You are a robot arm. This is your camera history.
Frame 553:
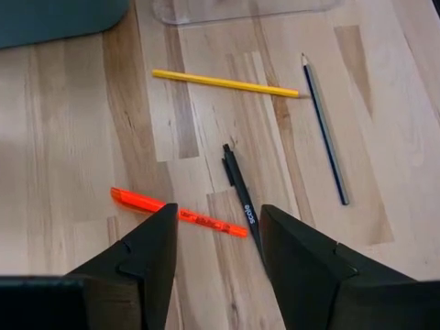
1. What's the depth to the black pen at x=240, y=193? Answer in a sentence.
The black pen at x=240, y=193 is at a depth of 297 mm.
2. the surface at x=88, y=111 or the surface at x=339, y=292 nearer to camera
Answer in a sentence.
Depth-wise, of the surface at x=88, y=111 and the surface at x=339, y=292, the nearer is the surface at x=339, y=292.
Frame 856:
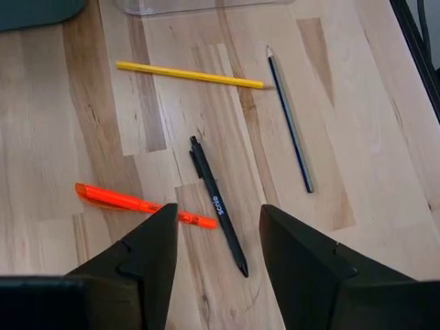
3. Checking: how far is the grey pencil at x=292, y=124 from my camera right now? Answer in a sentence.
From the lens, the grey pencil at x=292, y=124 is about 332 mm away.
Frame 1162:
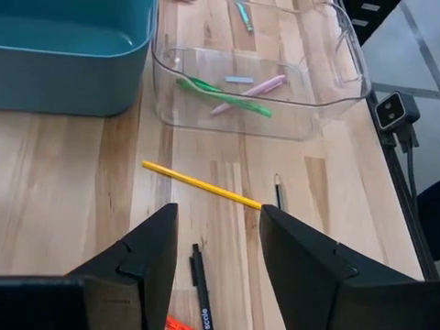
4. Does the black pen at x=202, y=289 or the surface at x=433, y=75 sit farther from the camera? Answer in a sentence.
Ranking the black pen at x=202, y=289 and the surface at x=433, y=75 by depth, the farther comes out as the surface at x=433, y=75.
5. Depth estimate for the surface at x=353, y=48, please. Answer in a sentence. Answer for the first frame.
The camera sees the surface at x=353, y=48 at a depth of 359 mm.
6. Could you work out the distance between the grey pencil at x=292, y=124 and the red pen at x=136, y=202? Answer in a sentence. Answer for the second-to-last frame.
Taking depth into account, the grey pencil at x=292, y=124 and the red pen at x=136, y=202 are 185 mm apart.
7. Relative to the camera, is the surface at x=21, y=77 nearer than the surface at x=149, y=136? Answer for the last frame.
Yes.
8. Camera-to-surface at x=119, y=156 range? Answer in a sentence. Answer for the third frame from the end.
Seen from the camera, the surface at x=119, y=156 lies at a depth of 299 mm.
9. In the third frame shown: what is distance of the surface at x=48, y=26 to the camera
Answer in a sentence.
The z-distance from the camera to the surface at x=48, y=26 is 405 mm.
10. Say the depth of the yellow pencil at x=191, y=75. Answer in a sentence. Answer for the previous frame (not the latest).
The camera is separated from the yellow pencil at x=191, y=75 by 321 mm.
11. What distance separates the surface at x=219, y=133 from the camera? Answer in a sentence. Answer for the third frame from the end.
The surface at x=219, y=133 is at a depth of 316 mm.
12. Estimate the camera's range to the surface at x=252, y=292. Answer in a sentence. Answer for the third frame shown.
By my estimate, the surface at x=252, y=292 is 323 mm from the camera.
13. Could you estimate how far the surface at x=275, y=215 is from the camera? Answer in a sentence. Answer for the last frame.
The camera is separated from the surface at x=275, y=215 by 96 mm.
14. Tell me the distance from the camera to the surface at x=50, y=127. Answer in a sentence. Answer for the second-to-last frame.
The distance between the camera and the surface at x=50, y=127 comes out to 286 mm.
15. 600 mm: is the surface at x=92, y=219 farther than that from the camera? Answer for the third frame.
No.
